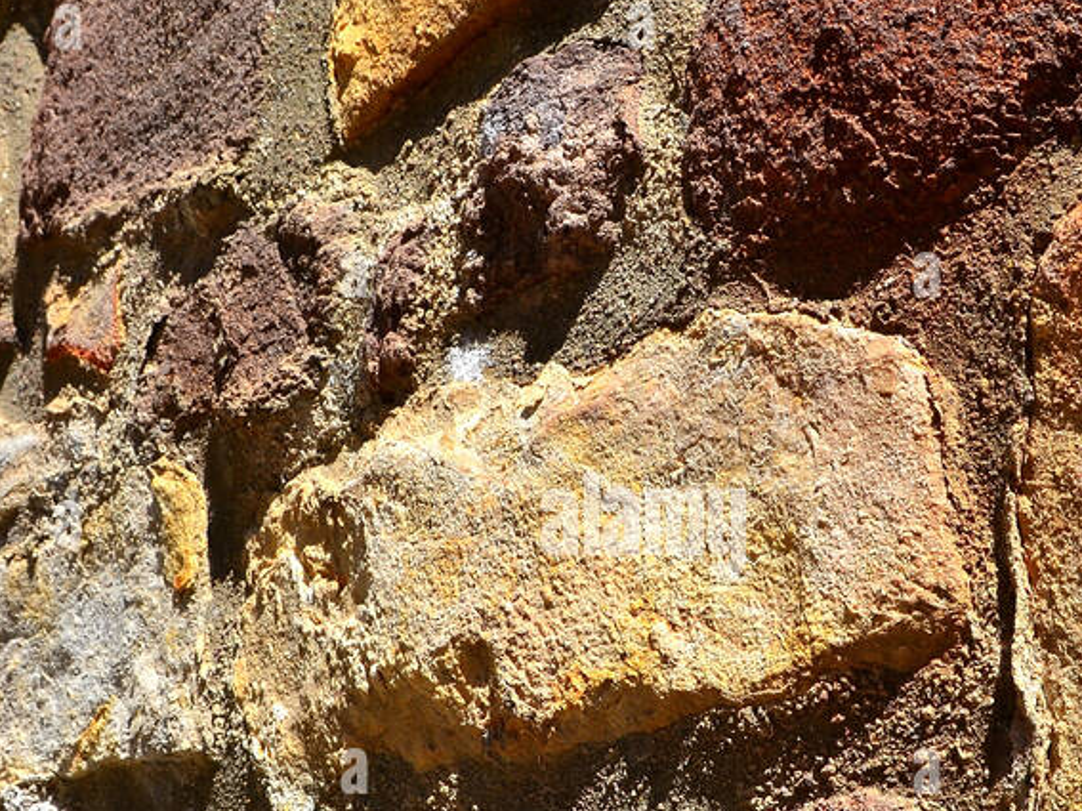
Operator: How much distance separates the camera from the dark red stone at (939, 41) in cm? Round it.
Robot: 76 cm
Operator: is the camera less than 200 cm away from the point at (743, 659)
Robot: yes
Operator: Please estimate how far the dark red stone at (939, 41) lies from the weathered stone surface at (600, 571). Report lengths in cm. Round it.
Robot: 19 cm
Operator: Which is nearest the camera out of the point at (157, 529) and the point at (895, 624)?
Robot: the point at (895, 624)
